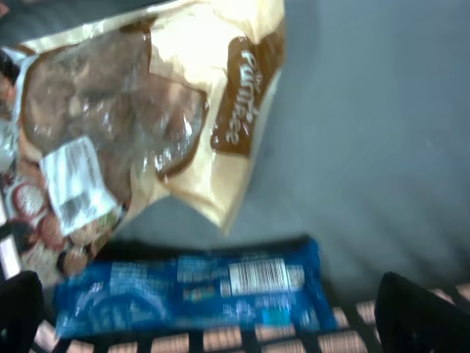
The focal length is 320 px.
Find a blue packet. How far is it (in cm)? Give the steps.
Position in the image: (200, 292)
Endpoints: (54, 301), (321, 284)
Apparent span = sqrt((321 - 54)^2 + (301 - 284)^2) = 268 px
Actual span ≈ 17.8 cm
Depth = focal length * actual span / apparent span = 320 * 17.8 / 268 = 21.3 cm
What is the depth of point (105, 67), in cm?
18.2
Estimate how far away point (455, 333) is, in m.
0.063
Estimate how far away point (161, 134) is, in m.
0.191
